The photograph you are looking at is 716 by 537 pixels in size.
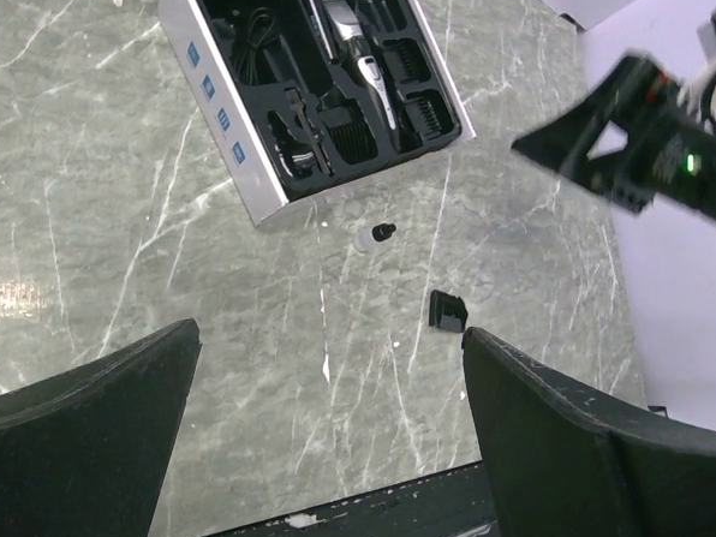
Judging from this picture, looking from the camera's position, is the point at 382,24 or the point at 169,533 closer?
the point at 169,533

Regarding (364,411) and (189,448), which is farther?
(364,411)

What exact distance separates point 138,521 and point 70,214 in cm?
29.5

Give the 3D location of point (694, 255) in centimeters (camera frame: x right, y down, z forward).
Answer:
(53.5, -2.1, 75.1)

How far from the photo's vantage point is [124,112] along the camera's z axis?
0.374 m

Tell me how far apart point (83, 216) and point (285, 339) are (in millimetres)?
186

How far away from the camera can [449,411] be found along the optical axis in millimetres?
508

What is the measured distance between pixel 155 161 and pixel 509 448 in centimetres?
36.3

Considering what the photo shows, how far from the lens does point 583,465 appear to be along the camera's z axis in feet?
0.239

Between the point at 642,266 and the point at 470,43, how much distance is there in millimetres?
477

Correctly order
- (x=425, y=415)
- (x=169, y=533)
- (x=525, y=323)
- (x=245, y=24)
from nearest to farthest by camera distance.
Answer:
(x=169, y=533) → (x=245, y=24) → (x=425, y=415) → (x=525, y=323)

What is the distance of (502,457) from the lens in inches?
4.33

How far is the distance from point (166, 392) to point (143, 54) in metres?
0.369

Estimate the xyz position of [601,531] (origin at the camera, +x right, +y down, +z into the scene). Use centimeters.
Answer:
(3.6, 3.9, 6.9)

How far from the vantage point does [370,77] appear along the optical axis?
0.474 meters

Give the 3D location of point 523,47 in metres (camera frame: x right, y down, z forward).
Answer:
(0.264, -0.353, 0.759)

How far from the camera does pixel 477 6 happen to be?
706 mm

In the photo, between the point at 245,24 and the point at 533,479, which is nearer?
the point at 533,479

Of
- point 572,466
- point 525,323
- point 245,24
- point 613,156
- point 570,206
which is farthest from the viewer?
point 570,206

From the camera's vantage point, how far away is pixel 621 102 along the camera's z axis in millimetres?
362

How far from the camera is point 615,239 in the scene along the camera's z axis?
31.86 inches

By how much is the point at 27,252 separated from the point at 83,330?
2.56 inches

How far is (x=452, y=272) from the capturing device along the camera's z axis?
555 millimetres
